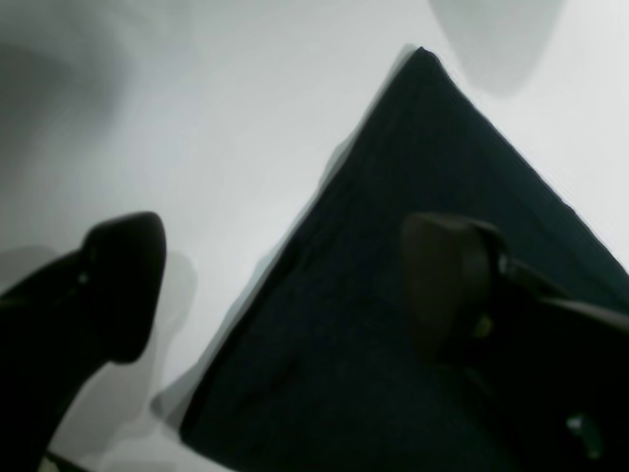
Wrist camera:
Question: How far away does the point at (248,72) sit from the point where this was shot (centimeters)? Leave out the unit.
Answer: 24

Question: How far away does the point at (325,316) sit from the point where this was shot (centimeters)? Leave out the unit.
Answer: 23

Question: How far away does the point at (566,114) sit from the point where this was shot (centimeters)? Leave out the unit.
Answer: 35

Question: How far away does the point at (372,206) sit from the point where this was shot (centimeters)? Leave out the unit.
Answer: 26

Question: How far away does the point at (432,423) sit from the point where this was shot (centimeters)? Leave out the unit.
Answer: 25

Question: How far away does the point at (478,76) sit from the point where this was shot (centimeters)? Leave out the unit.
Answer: 32

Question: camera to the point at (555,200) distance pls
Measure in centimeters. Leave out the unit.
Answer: 33

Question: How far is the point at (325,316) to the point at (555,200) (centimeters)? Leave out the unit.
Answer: 24

